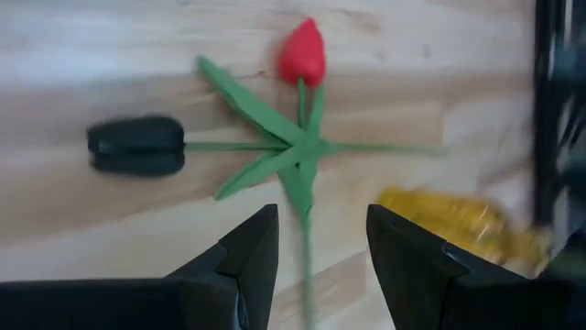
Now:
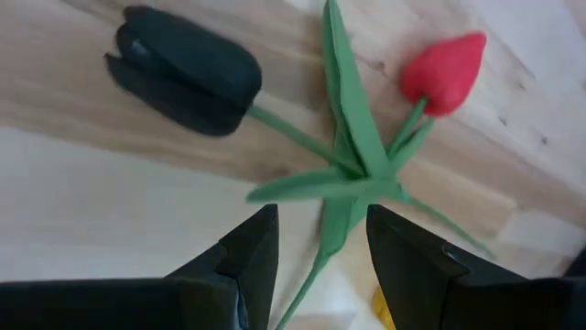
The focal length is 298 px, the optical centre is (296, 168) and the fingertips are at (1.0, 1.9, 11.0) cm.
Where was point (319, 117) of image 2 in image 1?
[241, 127]
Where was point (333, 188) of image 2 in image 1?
[270, 163]
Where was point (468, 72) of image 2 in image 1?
[315, 48]
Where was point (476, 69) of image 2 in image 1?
[320, 42]
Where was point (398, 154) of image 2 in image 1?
[310, 121]
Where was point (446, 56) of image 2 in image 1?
[296, 46]
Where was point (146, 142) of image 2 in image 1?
[139, 201]
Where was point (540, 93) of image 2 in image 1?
[394, 22]
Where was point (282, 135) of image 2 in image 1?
[219, 151]
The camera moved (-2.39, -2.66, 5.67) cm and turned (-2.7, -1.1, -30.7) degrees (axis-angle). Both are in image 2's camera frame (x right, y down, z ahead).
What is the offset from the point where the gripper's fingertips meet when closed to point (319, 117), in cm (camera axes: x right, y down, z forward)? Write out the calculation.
Match in image 1: (241, 127)
Lens distortion: small
Without the rotation = (241, 127) rotated by (2.7, 1.1, 30.7) degrees = (279, 92)
Parallax in x = 279 - 319 = -40 px
Pixels from centre = 279 - 296 = -17 px
Depth = (focal length · move right - pixels from centre · move ahead) / parallax = (298 · (-2.39) - (-17) · 5.67) / (-40) = (-712.22 - (-96.39)) / (-40) = -615.83 / (-40) = 15.4 cm
Right of the camera = (x - centre x) · depth / focal length = (319 - 296) · 15.4 / 298 = 1.2 cm
Down from the camera = (y - centre y) · depth / focal length = (117 - 168) · 15.4 / 298 = -2.6 cm
Offset = (right, down, depth) - fingertips = (1.2, -2.6, 15.4) - (1.0, 1.9, 11.0) = (0.2, -4.5, 4.4) cm
Would the fingertips close on that exact spot? no
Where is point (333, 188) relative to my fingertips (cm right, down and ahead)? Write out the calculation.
Match in image 1: (270, 163)
Lens distortion: small
Without the rotation = (270, 163) rotated by (2.7, 1.1, 30.7) degrees = (285, 139)
Parallax in y = 139 - 188 = -49 px
Pixels from centre = 139 - 168 = -29 px
Depth = (focal length · move down - pixels from centre · move ahead) / parallax = (298 · (-2.66) - (-29) · 5.67) / (-49) = (-792.68 - (-164.43)) / (-49) = -628.25 / (-49) = 12.8 cm
Right of the camera = (x - centre x) · depth / focal length = (333 - 296) · 12.8 / 298 = 1.6 cm
Down from the camera = (y - centre y) · depth / focal length = (188 - 168) · 12.8 / 298 = 0.9 cm
Offset = (right, down, depth) - fingertips = (1.6, 0.9, 12.8) - (1.0, 1.9, 11.0) = (0.6, -1.0, 1.8) cm
Would the fingertips close on that exact spot? no
